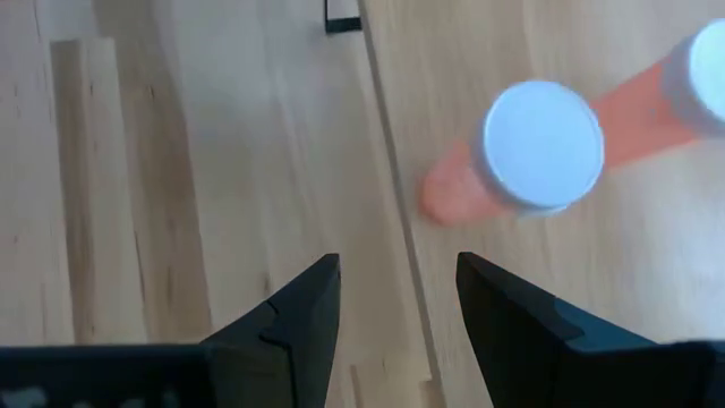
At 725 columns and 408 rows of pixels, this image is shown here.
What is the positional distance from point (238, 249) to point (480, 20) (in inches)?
8.20

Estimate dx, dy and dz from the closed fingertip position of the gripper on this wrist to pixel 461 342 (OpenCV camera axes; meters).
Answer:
(0.021, 0.029, 0.017)

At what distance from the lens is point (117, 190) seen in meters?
0.257

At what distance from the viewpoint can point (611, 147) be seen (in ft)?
0.365

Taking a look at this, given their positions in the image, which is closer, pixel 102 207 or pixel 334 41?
pixel 102 207

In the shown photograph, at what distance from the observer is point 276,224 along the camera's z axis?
0.266 meters

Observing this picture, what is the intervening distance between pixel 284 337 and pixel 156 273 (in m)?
0.236

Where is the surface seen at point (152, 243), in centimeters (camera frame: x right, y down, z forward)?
(-15.2, 2.6, 25.5)

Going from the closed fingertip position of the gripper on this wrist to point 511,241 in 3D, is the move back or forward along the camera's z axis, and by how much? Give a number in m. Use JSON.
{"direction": "forward", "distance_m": 0.024}

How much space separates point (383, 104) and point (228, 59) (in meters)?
0.196

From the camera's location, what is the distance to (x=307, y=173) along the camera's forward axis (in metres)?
0.274

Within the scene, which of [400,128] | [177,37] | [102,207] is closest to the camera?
[400,128]

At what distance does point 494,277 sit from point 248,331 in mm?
56

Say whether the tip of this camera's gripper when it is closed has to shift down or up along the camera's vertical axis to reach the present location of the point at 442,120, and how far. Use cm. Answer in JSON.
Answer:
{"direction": "up", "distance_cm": 5.0}

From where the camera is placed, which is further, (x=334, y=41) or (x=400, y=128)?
(x=334, y=41)

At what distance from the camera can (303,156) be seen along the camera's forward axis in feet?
0.904

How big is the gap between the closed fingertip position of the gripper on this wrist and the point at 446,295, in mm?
28

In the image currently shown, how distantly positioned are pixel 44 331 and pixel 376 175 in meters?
0.248

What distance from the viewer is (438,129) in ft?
0.446

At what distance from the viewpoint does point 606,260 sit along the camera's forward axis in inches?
5.37

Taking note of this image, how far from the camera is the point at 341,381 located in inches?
10.09

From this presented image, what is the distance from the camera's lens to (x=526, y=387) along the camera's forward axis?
0.228ft

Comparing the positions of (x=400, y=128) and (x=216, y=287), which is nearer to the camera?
(x=400, y=128)

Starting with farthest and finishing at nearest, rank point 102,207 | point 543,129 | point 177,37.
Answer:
point 177,37
point 102,207
point 543,129

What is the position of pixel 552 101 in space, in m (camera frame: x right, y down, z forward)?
(0.037, -0.021, 0.073)

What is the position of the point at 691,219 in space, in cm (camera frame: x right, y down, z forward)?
(12.7, 0.5, 14.3)

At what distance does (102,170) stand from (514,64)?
0.274 metres
